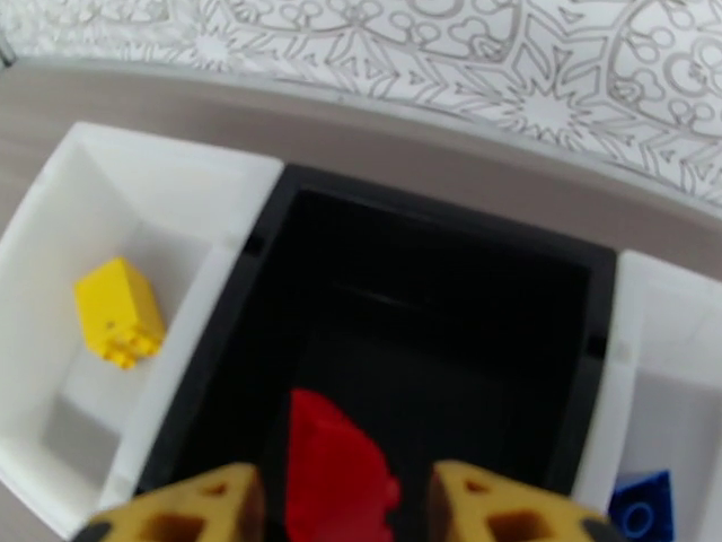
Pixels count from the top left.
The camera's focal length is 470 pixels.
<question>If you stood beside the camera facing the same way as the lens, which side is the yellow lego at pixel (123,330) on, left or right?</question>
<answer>left</answer>
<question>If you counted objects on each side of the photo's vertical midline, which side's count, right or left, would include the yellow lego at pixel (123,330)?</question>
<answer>left</answer>
